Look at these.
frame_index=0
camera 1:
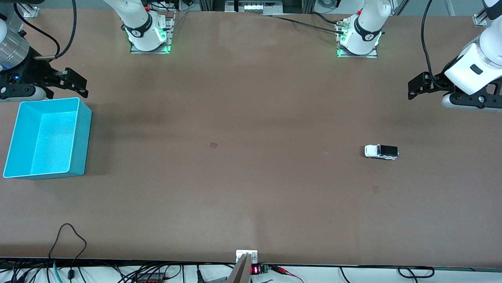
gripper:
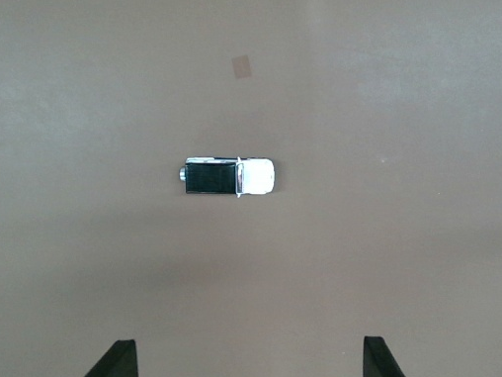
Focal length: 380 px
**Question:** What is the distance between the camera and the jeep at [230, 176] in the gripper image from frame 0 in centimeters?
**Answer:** 54.0

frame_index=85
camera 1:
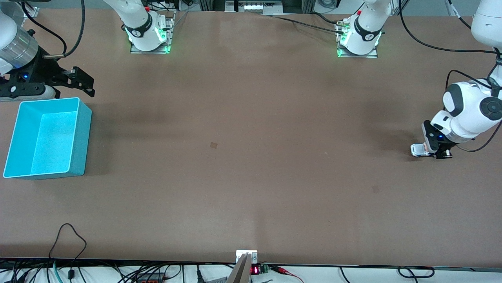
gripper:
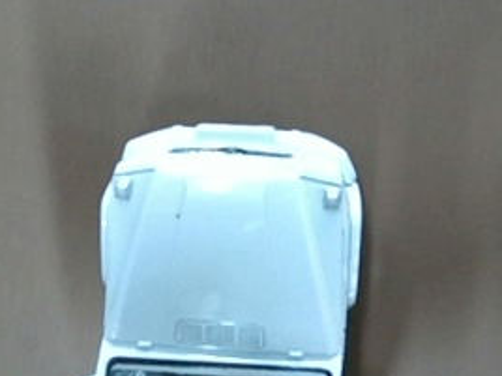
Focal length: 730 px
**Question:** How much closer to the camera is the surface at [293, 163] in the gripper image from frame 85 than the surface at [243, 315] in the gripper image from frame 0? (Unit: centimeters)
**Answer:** 47.3

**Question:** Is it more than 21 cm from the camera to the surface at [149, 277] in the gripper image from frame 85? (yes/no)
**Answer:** no

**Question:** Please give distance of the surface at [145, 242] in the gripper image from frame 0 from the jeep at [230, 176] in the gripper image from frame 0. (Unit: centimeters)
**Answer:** 18.4

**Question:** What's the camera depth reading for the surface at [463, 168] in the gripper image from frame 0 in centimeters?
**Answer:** 54.8

